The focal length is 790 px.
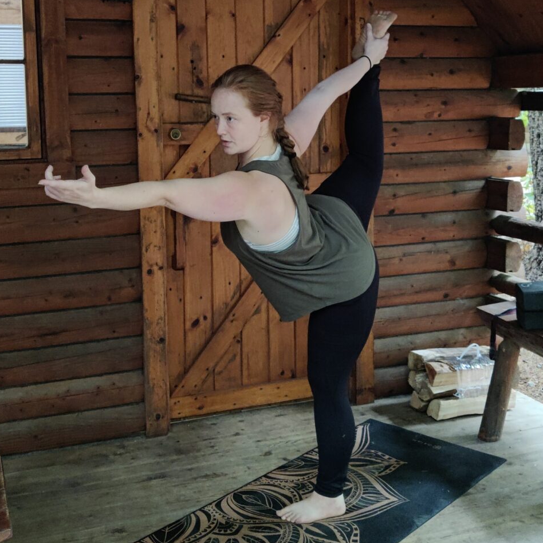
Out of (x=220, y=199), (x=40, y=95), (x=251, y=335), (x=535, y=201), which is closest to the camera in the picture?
(x=220, y=199)

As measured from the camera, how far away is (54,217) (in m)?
3.77

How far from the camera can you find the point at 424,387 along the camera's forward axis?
430 cm

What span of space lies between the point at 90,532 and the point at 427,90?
9.41ft

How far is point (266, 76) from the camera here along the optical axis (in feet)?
8.56

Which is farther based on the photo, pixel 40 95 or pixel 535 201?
pixel 535 201

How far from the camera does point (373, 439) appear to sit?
13.1 feet

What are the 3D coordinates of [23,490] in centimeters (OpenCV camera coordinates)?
(-111, 98, 354)

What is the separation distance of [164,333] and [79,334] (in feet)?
1.37

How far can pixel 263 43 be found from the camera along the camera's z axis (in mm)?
4056

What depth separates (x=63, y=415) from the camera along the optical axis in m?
3.96

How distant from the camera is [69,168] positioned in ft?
12.2

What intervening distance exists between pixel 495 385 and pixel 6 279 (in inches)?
94.5

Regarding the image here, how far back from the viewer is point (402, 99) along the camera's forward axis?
4.33m

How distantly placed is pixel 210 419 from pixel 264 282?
1699mm

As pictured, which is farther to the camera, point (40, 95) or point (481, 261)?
point (481, 261)

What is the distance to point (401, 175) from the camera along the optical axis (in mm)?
4407

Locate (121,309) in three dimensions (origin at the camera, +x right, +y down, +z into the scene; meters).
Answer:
(-0.75, 0.19, 3.98)

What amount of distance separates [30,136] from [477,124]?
247cm

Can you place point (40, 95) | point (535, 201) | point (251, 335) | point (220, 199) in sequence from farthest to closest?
point (535, 201)
point (251, 335)
point (40, 95)
point (220, 199)

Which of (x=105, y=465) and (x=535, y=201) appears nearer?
(x=105, y=465)

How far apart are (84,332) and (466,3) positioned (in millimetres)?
2691

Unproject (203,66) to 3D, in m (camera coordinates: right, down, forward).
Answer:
(-0.34, -1.02, 3.96)
